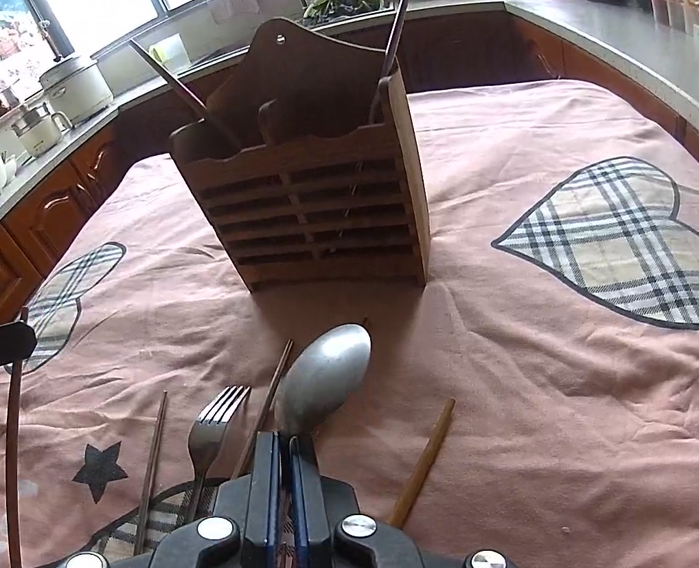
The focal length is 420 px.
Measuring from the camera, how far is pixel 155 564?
5.7 cm

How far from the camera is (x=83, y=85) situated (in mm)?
1382

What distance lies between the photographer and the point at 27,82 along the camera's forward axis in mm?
1582

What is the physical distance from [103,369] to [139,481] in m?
0.125

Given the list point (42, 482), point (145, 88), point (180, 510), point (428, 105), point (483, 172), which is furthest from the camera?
point (145, 88)

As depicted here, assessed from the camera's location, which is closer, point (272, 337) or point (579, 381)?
point (579, 381)

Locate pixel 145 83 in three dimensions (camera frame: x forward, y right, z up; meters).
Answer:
(1.675, -0.907, 0.985)

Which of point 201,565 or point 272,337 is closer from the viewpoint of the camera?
point 201,565

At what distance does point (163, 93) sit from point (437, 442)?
5.176 feet

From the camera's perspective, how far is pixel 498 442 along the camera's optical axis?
19.0 centimetres

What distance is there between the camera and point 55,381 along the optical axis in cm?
30.5

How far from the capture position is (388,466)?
19.6cm

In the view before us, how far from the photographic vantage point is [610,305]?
23.3 centimetres

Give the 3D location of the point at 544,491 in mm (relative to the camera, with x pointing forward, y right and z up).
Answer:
(163, 94, -90)

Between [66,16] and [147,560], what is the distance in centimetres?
281.3

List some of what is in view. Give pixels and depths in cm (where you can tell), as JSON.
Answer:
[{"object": "metal spoon", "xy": [325, 369]}, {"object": "fork", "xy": [219, 421], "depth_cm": 24.0}]

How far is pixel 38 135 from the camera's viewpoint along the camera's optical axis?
1243 millimetres

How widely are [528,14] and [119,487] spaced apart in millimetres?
1219
